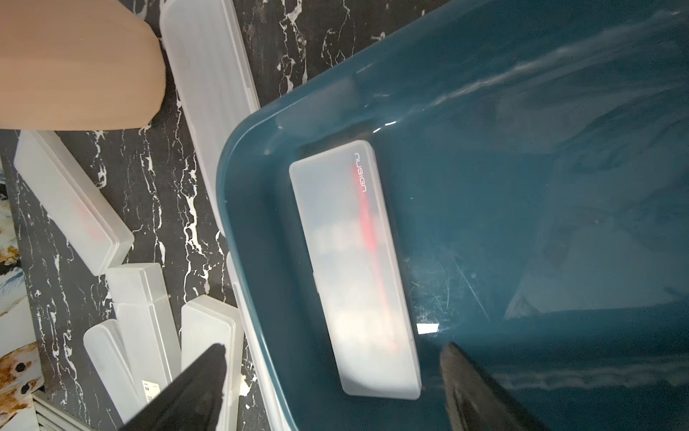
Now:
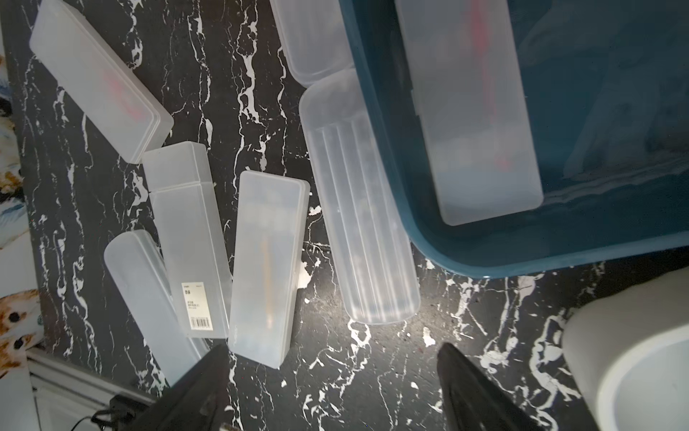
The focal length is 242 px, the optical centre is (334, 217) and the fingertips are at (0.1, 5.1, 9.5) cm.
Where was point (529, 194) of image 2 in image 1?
[407, 385]
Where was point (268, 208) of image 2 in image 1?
[206, 337]
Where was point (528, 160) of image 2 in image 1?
[406, 351]
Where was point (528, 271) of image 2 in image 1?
out of view
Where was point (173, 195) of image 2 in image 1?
[132, 310]
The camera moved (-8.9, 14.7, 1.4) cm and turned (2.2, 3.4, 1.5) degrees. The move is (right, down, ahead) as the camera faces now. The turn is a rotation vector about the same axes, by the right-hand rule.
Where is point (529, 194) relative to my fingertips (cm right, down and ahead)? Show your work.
In image 1: (407, 385)
Lens distortion: small
Without the rotation = (407, 385) rotated by (-2.2, -3.4, -1.5) degrees = (398, 394)
Parallax in y = 394 − 194 = 200 px
Pixels from centre = 394 − 217 = 177 px
Depth = (focal length × move down − pixels from centre × move ahead) ÷ parallax = (242 × 14.7 − 177 × 1.4) ÷ 200 = (3557.4 − 247.8) ÷ 200 = 3309.6 ÷ 200 = 16.5 cm
Right of the camera = (x − centre x) × depth ÷ focal length = (529 − 334) × 16.5 ÷ 242 = 13.3 cm
Down from the camera = (y − centre y) × depth ÷ focal length = (194 − 217) × 16.5 ÷ 242 = -1.6 cm
Offset = (right, down, depth) − fingertips = (13.3, -1.6, 16.5) − (0.1, 5.1, 9.5) = (13.2, -6.7, 7.0) cm
Between the fingers? no
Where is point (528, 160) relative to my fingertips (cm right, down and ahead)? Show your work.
In image 1: (406, 351)
Lens distortion: small
Without the rotation = (406, 351) rotated by (-2.2, -3.4, -1.5) degrees = (396, 359)
Parallax in y = 359 − 160 = 199 px
Pixels from centre = 359 − 217 = 142 px
Depth = (focal length × move down − pixels from centre × move ahead) ÷ parallax = (242 × 14.7 − 142 × 1.4) ÷ 199 = (3557.4 − 198.8) ÷ 199 = 3358.6 ÷ 199 = 16.9 cm
Right of the camera ≈ 13.7 cm
Down from the camera ≈ -3.7 cm
Offset = (right, down, depth) − fingertips = (13.7, -3.7, 16.9) − (0.1, 5.1, 9.5) = (13.6, -8.8, 7.4) cm
Between the fingers? no
